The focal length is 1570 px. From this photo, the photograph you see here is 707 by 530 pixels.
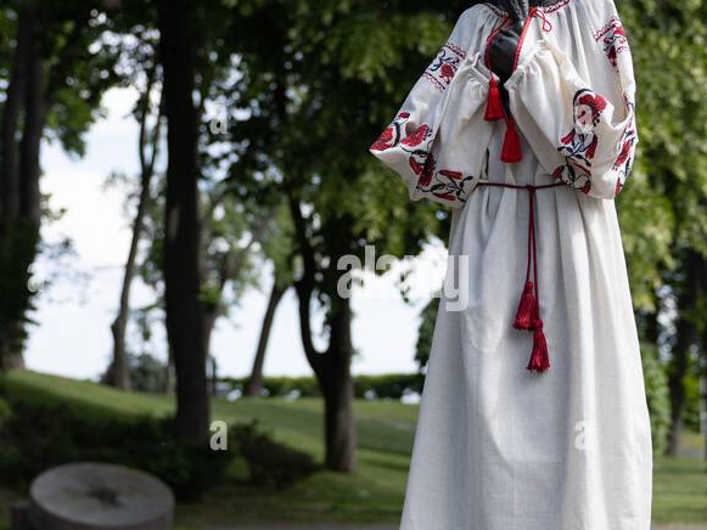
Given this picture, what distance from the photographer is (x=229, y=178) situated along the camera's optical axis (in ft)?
74.5

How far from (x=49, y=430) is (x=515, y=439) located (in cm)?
1789

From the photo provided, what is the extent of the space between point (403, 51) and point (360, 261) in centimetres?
379

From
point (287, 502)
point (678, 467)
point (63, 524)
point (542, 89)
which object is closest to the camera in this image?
point (542, 89)

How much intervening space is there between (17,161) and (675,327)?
58.4ft

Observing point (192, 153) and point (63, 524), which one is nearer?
point (63, 524)

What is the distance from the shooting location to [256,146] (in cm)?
2253

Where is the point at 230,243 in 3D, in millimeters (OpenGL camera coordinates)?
(-3231, 553, -41595)

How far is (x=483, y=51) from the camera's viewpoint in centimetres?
490

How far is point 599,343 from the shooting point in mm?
4762

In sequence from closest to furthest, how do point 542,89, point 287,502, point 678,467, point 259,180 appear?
point 542,89
point 287,502
point 259,180
point 678,467

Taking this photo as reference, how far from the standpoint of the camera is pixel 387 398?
45.6 meters

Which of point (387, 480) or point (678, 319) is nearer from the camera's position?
point (387, 480)

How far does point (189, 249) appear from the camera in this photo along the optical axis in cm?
2180

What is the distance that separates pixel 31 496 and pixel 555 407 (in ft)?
44.9

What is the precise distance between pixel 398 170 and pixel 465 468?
3.15 ft

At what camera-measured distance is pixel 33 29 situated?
23.7 meters

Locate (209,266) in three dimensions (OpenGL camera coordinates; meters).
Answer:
(-4.06, -0.06, -44.75)

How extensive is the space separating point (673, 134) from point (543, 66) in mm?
13016

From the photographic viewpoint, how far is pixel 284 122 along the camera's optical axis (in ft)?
70.2

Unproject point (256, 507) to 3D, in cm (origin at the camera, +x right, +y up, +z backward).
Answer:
(-127, -318, -2051)

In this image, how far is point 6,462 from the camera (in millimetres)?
20118

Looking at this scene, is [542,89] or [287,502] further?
[287,502]
